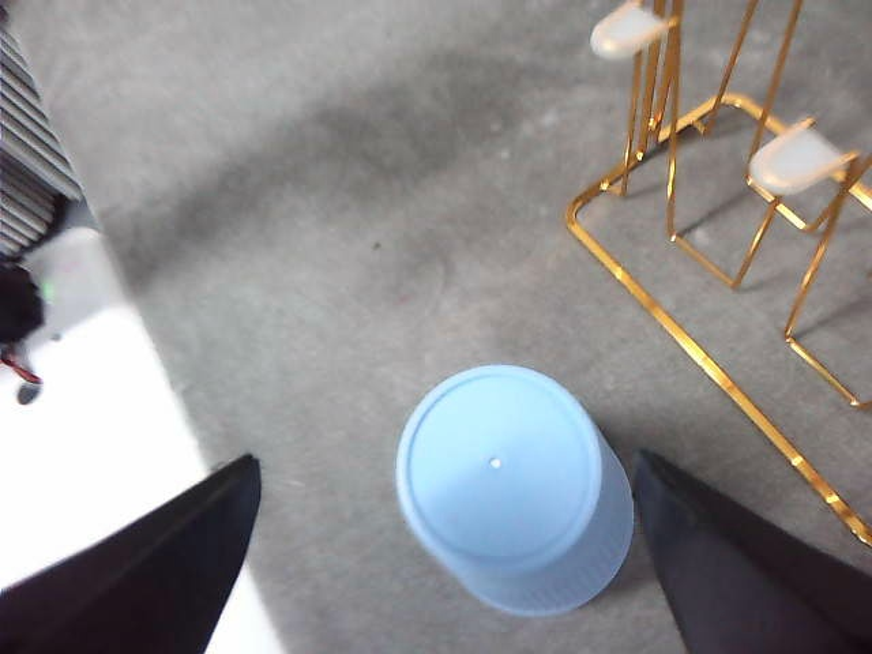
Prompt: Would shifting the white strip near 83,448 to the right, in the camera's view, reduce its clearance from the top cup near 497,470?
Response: yes

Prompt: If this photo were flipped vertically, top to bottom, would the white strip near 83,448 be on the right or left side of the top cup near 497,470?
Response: left

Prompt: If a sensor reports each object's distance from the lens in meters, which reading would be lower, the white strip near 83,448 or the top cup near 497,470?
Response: the top cup

